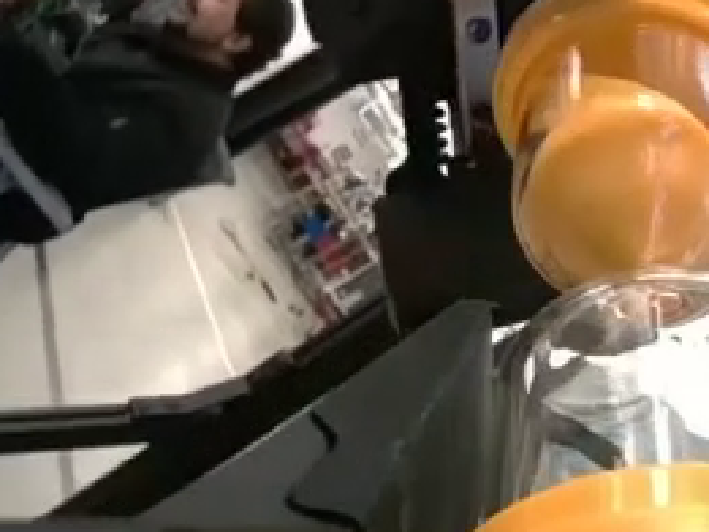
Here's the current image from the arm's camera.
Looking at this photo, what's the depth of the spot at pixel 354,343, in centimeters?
64.9 cm
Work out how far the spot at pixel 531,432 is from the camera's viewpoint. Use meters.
0.083 m
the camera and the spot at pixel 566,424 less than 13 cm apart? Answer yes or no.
Yes
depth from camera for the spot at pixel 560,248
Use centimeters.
11.2 cm
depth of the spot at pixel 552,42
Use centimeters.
12.6 cm
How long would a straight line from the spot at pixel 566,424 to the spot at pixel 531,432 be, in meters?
0.004 m
